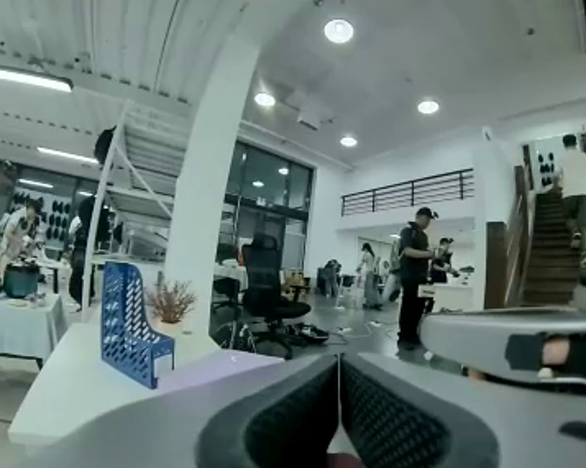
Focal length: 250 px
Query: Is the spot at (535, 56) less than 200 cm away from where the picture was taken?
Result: Nope.
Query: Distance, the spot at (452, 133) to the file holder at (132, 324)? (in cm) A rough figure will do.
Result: 772 cm.
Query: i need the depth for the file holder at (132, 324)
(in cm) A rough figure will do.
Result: 72 cm.
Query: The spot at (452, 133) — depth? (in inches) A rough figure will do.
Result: 227 in.
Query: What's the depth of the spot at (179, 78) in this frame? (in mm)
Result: 2356 mm.
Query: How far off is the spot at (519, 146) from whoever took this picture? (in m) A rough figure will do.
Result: 4.09 m.
